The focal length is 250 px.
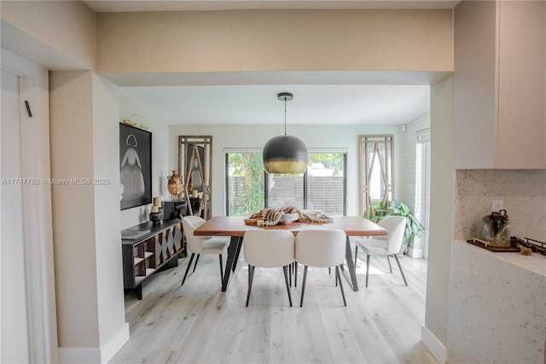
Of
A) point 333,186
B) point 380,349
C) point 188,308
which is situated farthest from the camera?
point 333,186

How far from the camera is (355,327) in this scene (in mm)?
2227

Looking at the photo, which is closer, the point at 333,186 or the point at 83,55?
the point at 83,55

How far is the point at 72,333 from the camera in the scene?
1.74 m

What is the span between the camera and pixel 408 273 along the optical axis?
3.47m

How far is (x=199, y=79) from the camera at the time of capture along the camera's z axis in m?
1.81

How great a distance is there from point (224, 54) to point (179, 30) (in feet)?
1.12

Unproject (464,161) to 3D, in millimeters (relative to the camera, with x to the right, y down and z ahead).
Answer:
(1196, -131, 1572)

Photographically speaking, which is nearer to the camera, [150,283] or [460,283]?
[460,283]

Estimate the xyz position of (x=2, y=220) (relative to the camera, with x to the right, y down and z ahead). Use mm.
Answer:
(-1547, 222, 1442)

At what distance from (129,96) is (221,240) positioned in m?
2.21

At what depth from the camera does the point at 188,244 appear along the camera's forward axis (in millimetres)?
3033

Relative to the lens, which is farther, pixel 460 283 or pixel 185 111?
pixel 185 111

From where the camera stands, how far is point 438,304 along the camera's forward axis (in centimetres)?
183

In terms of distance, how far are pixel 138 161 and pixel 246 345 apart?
8.73ft

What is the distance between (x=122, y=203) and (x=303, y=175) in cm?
309

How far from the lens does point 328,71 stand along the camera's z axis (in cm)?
166

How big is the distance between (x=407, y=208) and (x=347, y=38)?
11.5 ft

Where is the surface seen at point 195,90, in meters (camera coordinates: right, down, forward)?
(-0.92, -1.09, 3.00)

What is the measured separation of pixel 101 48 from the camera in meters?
1.70

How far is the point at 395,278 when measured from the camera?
3295mm

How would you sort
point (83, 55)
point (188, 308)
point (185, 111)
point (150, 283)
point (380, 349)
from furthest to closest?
point (185, 111) > point (150, 283) > point (188, 308) > point (380, 349) > point (83, 55)

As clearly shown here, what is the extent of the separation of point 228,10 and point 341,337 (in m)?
2.61
